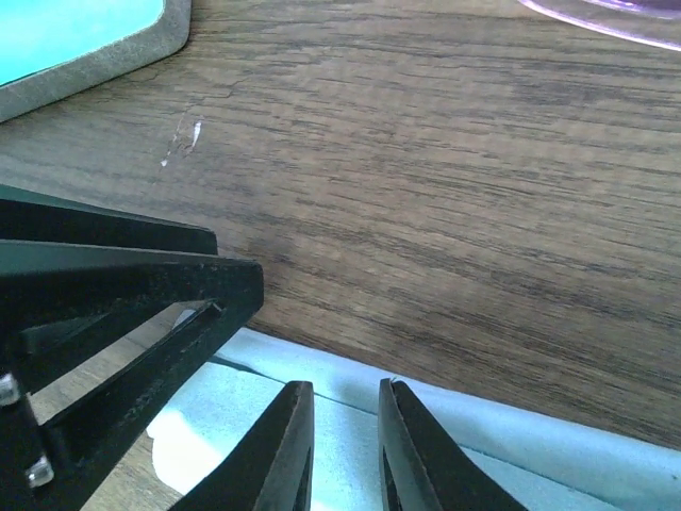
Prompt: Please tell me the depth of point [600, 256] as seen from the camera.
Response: The depth is 10.4 cm.

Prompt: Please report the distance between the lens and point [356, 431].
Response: Close to 10.9 cm.

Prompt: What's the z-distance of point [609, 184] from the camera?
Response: The depth is 10.7 cm.

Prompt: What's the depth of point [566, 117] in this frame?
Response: Approximately 11.4 cm.

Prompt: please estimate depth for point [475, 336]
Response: Its depth is about 11.1 cm.

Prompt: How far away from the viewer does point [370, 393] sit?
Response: 11.1 cm, roughly.

